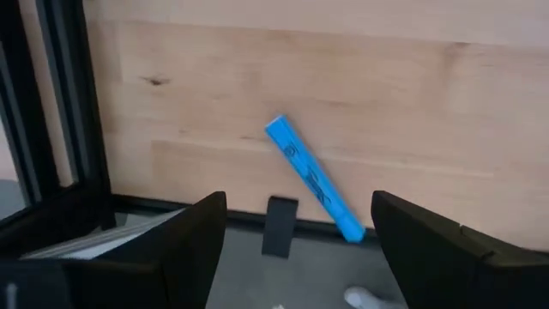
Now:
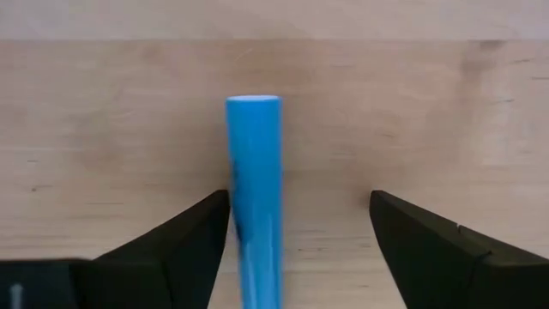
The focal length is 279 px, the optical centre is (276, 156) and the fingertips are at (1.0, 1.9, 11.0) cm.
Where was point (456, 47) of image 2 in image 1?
[441, 45]
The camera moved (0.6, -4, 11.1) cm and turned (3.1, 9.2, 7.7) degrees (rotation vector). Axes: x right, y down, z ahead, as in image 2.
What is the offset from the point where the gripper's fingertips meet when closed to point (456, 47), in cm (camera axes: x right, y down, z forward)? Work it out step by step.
In image 1: (441, 45)
Lens distortion: small
With the camera's turn undone = (441, 45) rotated by (-3.1, -9.2, -7.7) degrees = (369, 53)
Parallax in x = 369 - 456 = -87 px
Pixels from centre = 369 - 276 = 93 px
Depth = (focal length × move right - pixels from centre × move ahead) / parallax = (279 × 0.6 - 93 × 11.1) / (-87) = (167.4 - 1032.3) / (-87) = -864.9 / (-87) = 9.9 cm
Right of the camera = (x - centre x) × depth / focal length = (456 - 276) × 9.9 / 279 = 6.4 cm
Down from the camera = (y - centre y) × depth / focal length = (47 - 156) × 9.9 / 279 = -3.9 cm
Offset = (right, down, depth) - fingertips = (6.4, -3.9, 9.9) - (1.0, 1.9, 11.0) = (5.4, -5.8, -1.1) cm
Between the fingers? no
